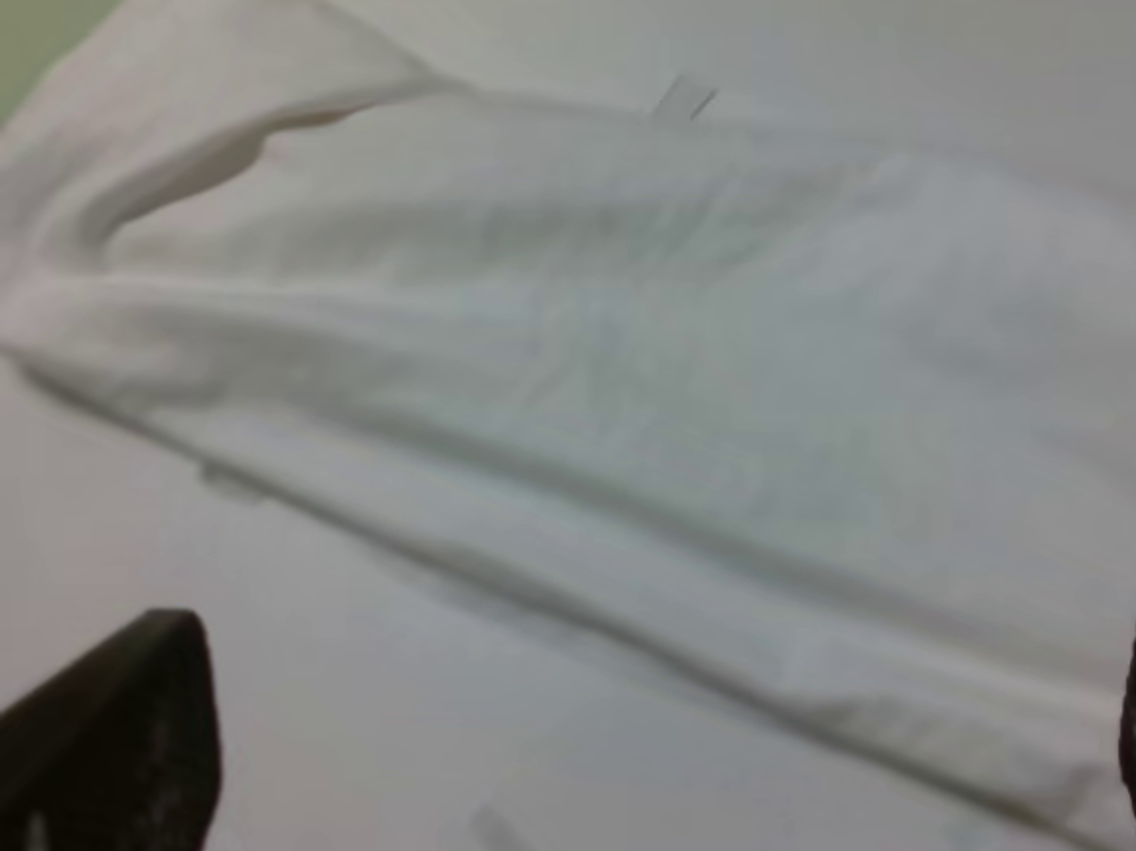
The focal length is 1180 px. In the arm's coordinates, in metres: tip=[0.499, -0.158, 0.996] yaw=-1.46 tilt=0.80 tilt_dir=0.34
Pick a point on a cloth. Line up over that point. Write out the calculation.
Cloth: pixel (852, 430)
Spot straight below the gripper: (841, 802)
Gap right in the picture ≈ 0.013 m
Gap up in the picture ≈ 0.117 m
Picture right, in the arm's axes = (cos(yaw), sin(yaw)) = (cos(-1.46), sin(-1.46)) = (0.111, -0.994)
Picture up, in the arm's axes = (-sin(yaw), cos(yaw)) = (0.994, 0.111)
Move = gap right × picture right + gap up × picture up = 0.013 × (0.111, -0.994) + 0.117 × (0.994, 0.111) = (0.118, 0.000) m
New position = tip + move = (0.499, -0.158) + (0.118, 0.000) = (0.617, -0.158) m
Length of the move = √(0.118² + 0.000²) = 0.118 m
Lined up to begin with (within 0.02 m)? 0.118 ≥ 0.02, so no
